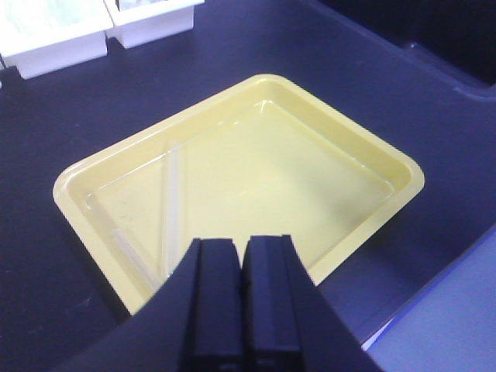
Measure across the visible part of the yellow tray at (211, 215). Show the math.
Actual size: about 32.8 cm
Edge pixels: (101, 270), (374, 135)
Size in pixels = sqrt((374 - 101)^2 + (270 - 135)^2) = 305 px
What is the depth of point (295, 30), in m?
0.66
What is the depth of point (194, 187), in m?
0.43
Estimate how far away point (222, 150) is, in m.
0.47
